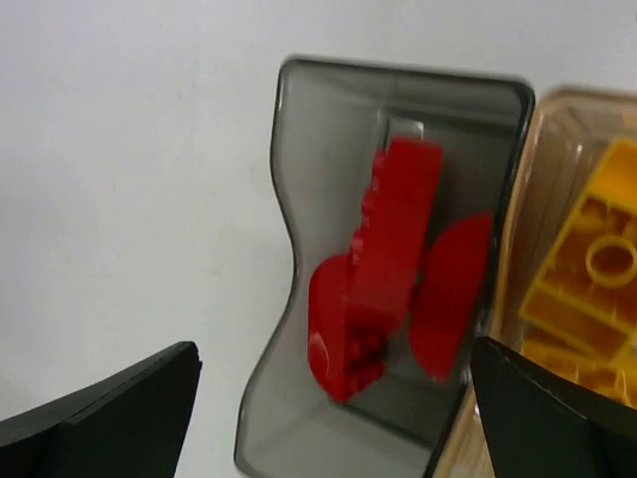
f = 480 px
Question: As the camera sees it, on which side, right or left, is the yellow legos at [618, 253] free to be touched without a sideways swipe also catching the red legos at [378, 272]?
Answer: right

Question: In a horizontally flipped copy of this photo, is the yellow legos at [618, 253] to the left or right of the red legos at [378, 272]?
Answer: left

